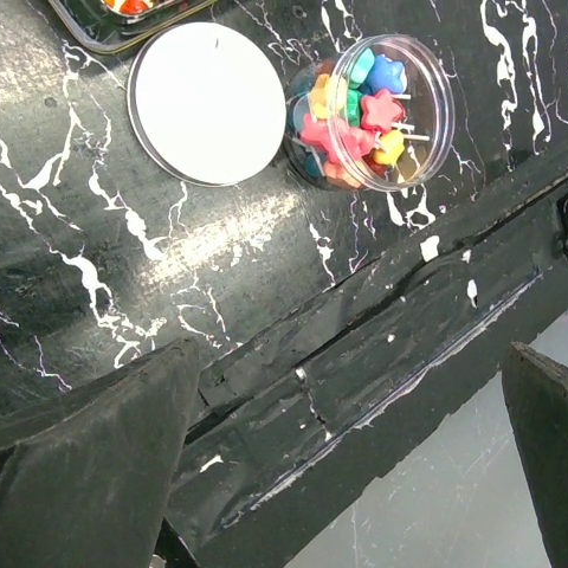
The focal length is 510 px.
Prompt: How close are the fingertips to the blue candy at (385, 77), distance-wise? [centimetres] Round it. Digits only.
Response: 20

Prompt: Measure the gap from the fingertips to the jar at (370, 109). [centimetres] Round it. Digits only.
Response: 18

